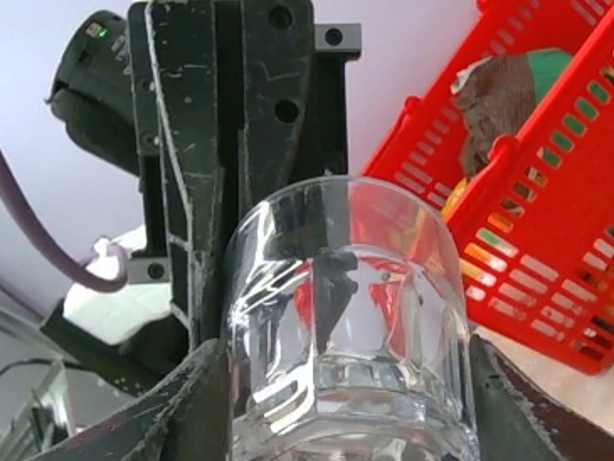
The point at [46, 273] vs the point at [444, 350]: is the first one nearer the camera?

no

Which object lies further away from the lens, the point at [41, 91] or the point at [249, 64]? Use a full sentence.

Ranking the point at [41, 91] and the point at [249, 64] by depth, the farther comes out as the point at [41, 91].

How far off is the point at [444, 350] from the point at [46, 273]? Answer in mm. A rough figure will do. Reply in plain English.

Straight-line distance, the point at [46, 273] to the point at [444, 350]: 813 mm.

Compare the point at [359, 448] with the point at [118, 132]: which one is closer to the camera? Use a full sentence.

The nearer to the camera, of the point at [359, 448] and the point at [118, 132], is the point at [359, 448].

how far is the point at [359, 448] from the point at [41, 91] in real life
Answer in mm. A rough figure will do. Use a full sentence.

Between the point at [41, 91] and the point at [359, 448], the distance is 767 mm.

Does the point at [562, 342] lie beyond 1000 mm of the camera?

no

Measure the point at [118, 132] to the point at [249, 64], straight line. Answer in mm. A rough figure will do. Use a full sentence.

The distance from the point at [118, 132] to the point at [249, 64] is 121 mm.

